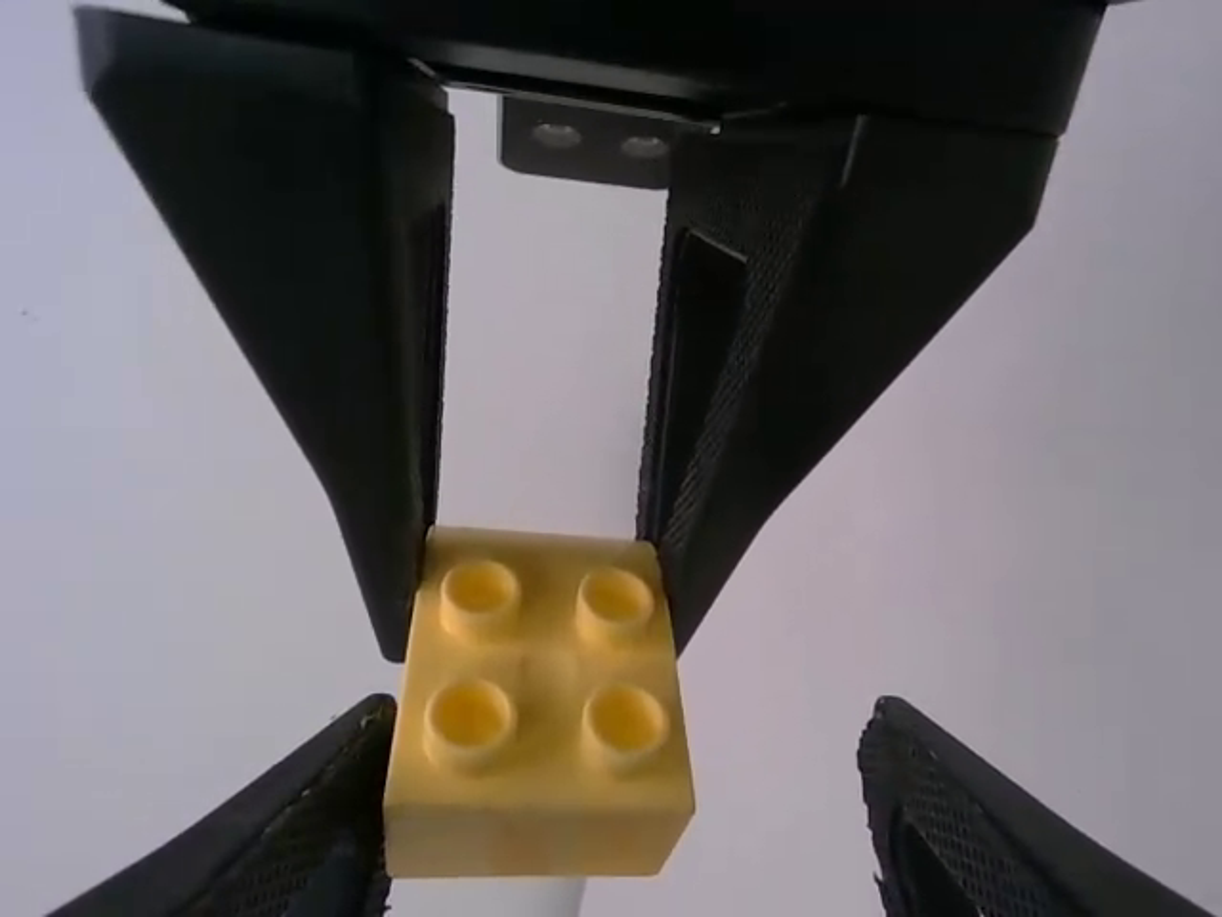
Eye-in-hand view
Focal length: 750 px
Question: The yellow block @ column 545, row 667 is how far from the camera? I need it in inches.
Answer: About 3.3 inches from the camera.

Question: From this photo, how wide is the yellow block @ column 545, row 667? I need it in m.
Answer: About 0.030 meters.

